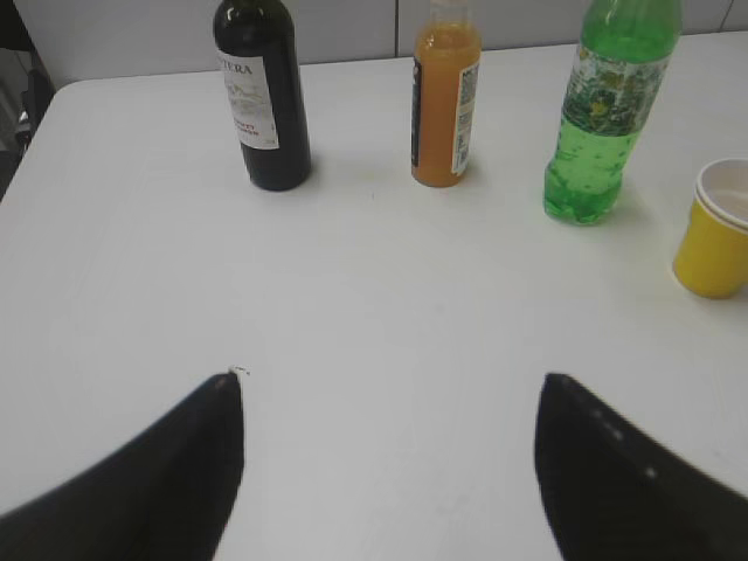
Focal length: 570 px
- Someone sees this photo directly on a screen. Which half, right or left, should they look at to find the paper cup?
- right
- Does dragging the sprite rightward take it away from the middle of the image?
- yes
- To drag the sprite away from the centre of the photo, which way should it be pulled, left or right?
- right
